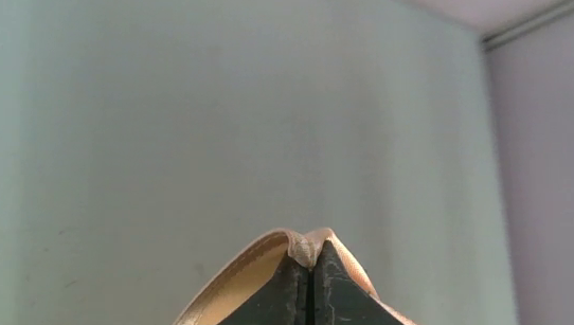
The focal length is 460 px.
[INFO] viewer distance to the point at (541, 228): 32.1 inches
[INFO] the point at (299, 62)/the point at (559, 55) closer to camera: The point at (299, 62)
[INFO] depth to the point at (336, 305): 3.4 inches
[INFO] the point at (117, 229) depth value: 17.9 inches
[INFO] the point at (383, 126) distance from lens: 27.5 inches
